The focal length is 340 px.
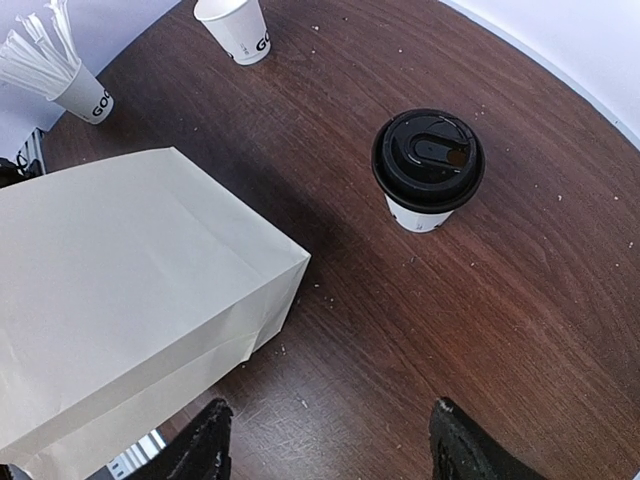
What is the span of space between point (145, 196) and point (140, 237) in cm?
5.6

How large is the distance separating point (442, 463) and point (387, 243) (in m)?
0.28

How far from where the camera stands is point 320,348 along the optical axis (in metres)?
0.33

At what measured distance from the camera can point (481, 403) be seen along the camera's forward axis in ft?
0.94

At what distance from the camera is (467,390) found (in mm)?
292

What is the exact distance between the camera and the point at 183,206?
0.888 feet

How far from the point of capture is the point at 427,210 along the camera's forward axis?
0.775ft

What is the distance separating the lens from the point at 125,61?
0.54 meters

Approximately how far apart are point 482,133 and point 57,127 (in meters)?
0.78

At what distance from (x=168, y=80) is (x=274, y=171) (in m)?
0.29

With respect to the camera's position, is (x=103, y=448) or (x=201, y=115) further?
(x=201, y=115)

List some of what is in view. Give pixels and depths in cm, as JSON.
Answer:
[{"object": "lid", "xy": [428, 165], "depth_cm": 23.3}]

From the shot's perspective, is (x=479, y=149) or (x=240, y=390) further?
(x=240, y=390)

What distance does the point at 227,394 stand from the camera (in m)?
0.34

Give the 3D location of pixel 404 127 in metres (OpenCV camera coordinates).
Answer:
(0.060, -0.083, 0.244)

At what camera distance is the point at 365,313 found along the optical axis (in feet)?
1.09

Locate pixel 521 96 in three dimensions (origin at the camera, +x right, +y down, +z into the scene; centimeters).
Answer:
(25.2, -18.1, 36.1)

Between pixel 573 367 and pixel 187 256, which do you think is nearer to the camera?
pixel 187 256
